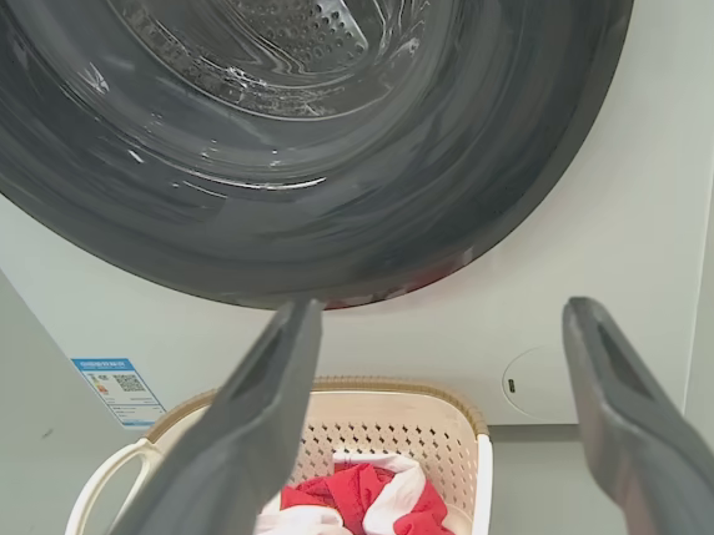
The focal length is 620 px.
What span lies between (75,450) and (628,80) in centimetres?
70.2

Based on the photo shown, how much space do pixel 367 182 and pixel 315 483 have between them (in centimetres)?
28.0

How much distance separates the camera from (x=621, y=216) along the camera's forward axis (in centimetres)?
42.0

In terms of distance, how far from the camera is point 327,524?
0.474m

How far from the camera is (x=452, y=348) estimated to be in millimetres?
529

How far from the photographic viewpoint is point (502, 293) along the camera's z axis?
1.582 feet

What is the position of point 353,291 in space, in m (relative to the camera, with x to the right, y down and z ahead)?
(-0.001, 0.018, 0.474)

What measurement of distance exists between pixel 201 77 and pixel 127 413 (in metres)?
0.389

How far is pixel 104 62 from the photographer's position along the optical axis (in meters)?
0.495

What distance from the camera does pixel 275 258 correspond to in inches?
18.70

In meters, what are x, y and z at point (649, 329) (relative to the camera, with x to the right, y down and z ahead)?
(0.240, 0.050, 0.472)

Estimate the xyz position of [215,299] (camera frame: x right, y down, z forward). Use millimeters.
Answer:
(-109, 26, 512)

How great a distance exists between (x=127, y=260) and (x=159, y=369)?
0.555 ft

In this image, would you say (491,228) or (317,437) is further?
(317,437)

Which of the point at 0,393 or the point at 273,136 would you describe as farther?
the point at 0,393

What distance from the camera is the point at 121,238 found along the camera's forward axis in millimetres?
503

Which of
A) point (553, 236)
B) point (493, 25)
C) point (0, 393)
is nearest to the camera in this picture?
point (493, 25)

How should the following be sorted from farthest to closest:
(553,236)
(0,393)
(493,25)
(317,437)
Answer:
1. (0,393)
2. (317,437)
3. (553,236)
4. (493,25)

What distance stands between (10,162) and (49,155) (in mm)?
27

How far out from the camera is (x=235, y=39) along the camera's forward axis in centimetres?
47.5

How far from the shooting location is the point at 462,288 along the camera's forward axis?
0.487 m

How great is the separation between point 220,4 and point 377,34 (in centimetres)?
11.8

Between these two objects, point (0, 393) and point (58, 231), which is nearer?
point (58, 231)
